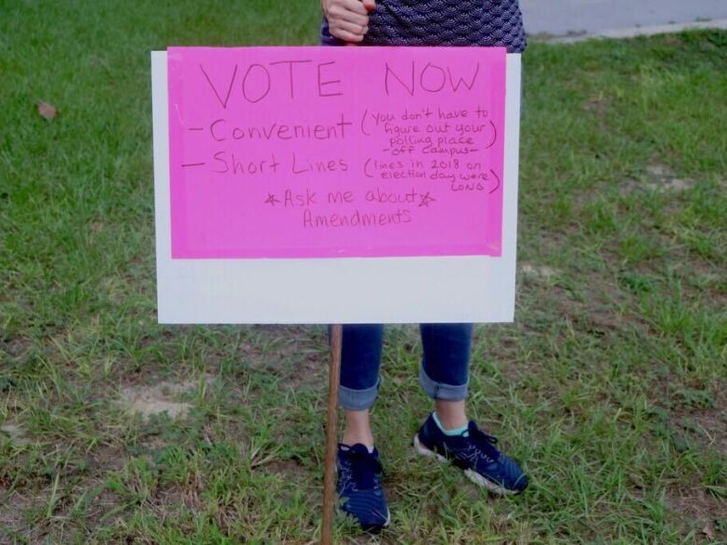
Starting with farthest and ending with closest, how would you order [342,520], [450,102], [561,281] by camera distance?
1. [561,281]
2. [342,520]
3. [450,102]

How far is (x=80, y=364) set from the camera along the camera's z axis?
223cm

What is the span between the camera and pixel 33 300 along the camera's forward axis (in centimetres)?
249

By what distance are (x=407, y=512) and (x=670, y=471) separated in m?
0.59

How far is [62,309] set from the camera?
8.04 ft

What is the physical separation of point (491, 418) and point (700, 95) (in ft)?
10.2

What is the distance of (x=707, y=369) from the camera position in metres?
2.31

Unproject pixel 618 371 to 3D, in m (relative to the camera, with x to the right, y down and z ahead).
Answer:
(0.65, 0.25, 2.33)

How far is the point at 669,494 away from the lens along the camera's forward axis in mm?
1909

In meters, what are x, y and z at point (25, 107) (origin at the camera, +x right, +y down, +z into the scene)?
(-1.43, -0.70, 3.84)

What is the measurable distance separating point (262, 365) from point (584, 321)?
919mm

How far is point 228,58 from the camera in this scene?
132 cm

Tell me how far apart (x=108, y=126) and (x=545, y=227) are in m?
1.83

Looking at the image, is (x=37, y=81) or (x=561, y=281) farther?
(x=37, y=81)

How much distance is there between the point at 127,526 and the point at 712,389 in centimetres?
144

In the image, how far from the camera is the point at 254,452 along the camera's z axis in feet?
6.41

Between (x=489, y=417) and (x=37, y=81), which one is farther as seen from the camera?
(x=37, y=81)

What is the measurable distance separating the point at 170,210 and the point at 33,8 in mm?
5048

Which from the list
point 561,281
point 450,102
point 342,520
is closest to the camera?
point 450,102

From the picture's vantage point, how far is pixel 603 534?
1.79 m

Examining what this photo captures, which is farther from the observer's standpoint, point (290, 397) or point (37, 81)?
point (37, 81)

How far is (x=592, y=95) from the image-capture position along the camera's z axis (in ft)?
15.4

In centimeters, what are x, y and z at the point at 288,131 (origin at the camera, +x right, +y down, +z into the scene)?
(-11, -21, 137)
